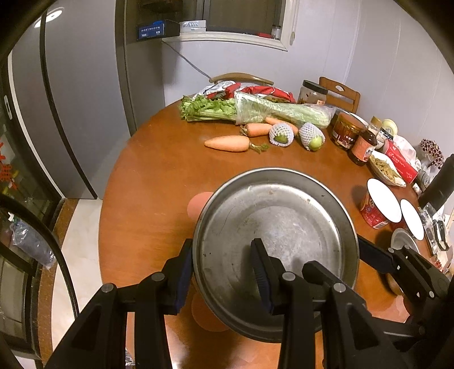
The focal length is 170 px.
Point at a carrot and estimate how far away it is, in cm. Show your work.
Position in the image: (235, 144)
Endpoints: (204, 142), (267, 145)
Span in the image = √((267 − 204)² + (145 − 142)²) = 63 px
Physical span ≈ 12.6 cm
Depth = focal length × physical span ÷ span in the image = 170 × 12.6 ÷ 63 = 34.0 cm
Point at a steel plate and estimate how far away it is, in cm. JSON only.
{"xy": [301, 223], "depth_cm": 14.3}
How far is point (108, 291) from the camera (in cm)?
6.1
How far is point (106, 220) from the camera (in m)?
0.218
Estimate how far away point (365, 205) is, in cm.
25.8
